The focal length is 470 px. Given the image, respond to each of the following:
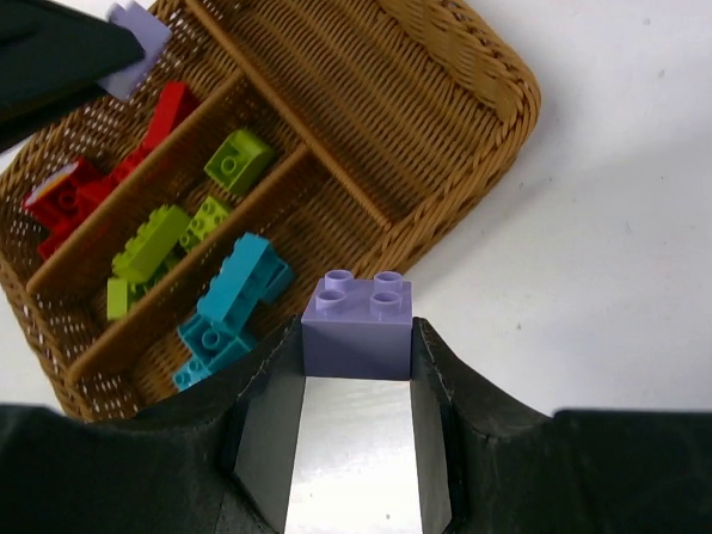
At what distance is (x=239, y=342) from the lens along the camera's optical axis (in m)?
0.332

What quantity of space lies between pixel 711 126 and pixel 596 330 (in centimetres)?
15.2

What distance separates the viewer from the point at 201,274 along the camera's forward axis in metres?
0.364

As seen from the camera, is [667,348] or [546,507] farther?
[667,348]

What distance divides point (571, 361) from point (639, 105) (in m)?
0.179

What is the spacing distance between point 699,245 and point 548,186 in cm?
10.0

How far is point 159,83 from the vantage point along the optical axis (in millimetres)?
418

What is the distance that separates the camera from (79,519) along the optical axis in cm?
4.2

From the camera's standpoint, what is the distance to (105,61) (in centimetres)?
19.6

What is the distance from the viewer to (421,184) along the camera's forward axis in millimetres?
347

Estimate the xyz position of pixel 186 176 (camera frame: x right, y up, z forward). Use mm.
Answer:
(-139, 75, 391)

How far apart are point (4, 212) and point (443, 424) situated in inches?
18.95

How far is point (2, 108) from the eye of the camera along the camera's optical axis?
0.175m

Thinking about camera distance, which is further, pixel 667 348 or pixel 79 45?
pixel 667 348

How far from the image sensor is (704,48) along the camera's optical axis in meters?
0.300

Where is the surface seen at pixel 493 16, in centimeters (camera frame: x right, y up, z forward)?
(10.5, 19.0, 35.1)

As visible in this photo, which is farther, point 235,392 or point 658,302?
point 658,302

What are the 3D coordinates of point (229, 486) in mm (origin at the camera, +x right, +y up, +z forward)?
(-19, -34, 72)

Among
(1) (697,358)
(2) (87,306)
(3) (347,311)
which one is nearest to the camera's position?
(3) (347,311)

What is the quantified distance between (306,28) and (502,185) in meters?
0.215

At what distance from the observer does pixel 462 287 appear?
13.09 inches

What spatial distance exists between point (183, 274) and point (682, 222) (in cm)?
34.4

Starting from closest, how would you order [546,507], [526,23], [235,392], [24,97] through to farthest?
1. [546,507]
2. [235,392]
3. [24,97]
4. [526,23]
